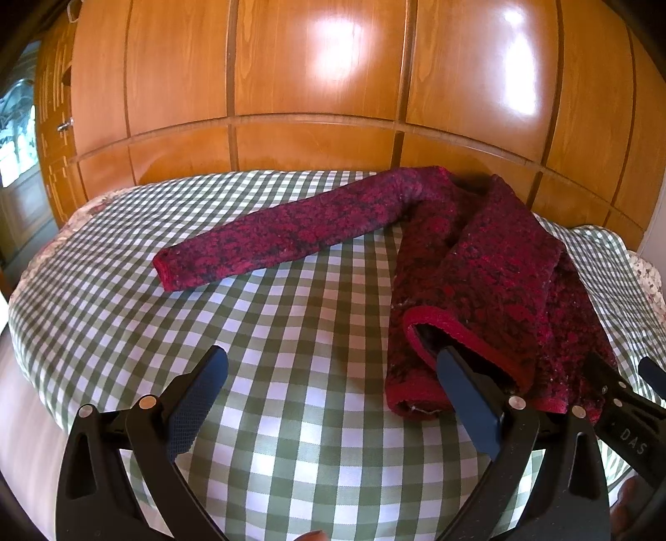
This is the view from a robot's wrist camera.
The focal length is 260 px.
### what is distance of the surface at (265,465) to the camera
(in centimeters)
Depth: 12.7 centimeters.

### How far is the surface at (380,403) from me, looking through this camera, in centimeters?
17.0 centimeters from the camera.

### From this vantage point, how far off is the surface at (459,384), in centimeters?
About 8.6 centimeters from the camera.

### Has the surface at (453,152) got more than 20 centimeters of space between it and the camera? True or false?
true

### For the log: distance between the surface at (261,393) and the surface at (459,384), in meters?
Roughly 0.138 meters in a straight line.

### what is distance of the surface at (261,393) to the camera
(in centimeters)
It's 17.0 centimeters away.

